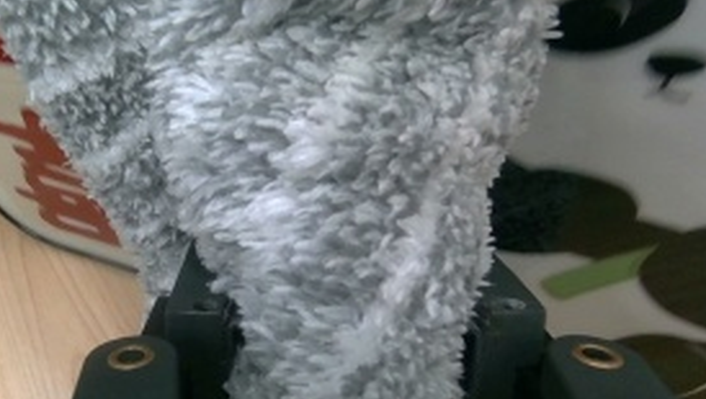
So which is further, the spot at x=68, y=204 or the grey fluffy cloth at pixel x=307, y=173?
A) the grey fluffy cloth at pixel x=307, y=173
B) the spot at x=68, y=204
B
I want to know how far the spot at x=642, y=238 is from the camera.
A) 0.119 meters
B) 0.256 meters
A
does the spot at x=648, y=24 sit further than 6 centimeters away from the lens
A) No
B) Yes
B
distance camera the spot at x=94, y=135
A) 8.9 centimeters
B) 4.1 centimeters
A
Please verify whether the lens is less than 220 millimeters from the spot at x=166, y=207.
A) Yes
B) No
A
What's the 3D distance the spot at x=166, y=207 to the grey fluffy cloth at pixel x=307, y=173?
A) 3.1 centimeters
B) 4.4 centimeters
A
